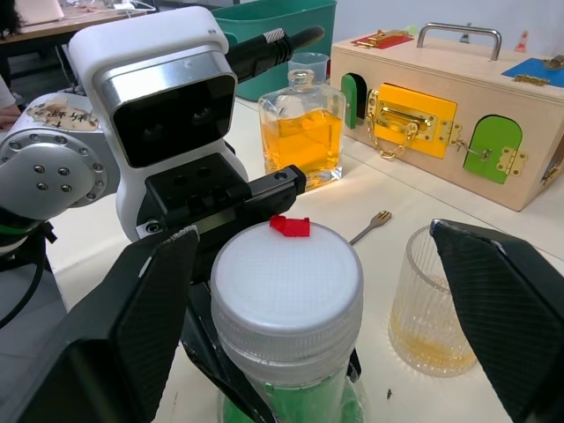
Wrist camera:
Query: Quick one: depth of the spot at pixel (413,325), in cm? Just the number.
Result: 23.6
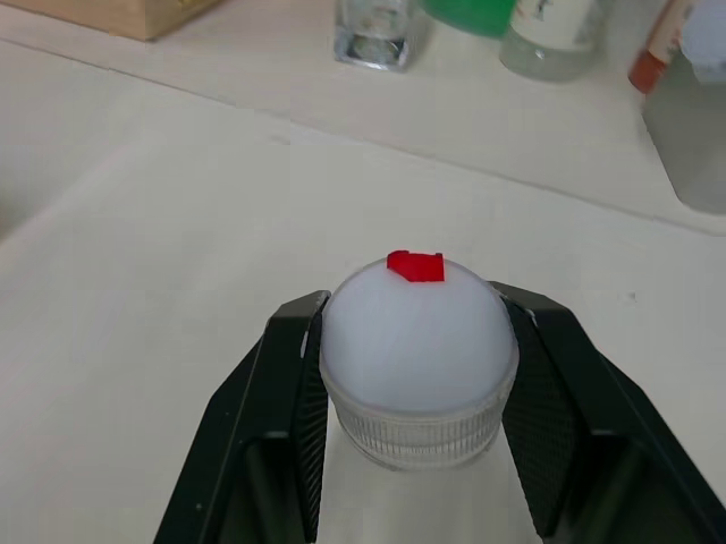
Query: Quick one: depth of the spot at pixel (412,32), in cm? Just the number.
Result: 31.3
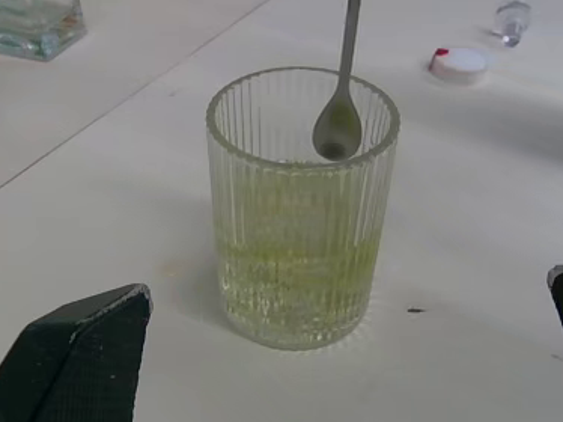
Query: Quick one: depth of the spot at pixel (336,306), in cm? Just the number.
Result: 24.4
